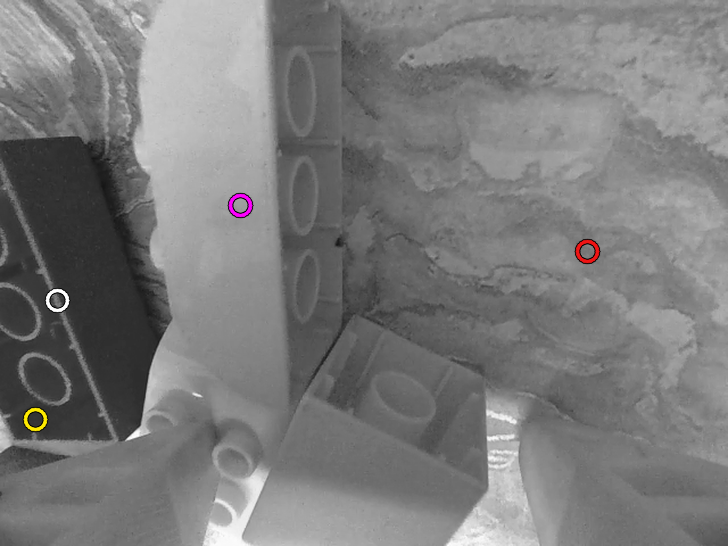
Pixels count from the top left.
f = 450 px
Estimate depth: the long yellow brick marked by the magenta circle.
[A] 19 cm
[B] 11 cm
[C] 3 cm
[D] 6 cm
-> D
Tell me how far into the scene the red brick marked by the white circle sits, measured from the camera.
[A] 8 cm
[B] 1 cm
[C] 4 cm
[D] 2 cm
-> A
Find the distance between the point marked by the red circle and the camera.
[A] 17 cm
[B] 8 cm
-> B
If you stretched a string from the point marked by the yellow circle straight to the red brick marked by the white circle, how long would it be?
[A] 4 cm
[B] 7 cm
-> A
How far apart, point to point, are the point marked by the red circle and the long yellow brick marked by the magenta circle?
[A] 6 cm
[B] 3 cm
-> A
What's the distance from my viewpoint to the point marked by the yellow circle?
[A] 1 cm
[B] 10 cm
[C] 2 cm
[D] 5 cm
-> B
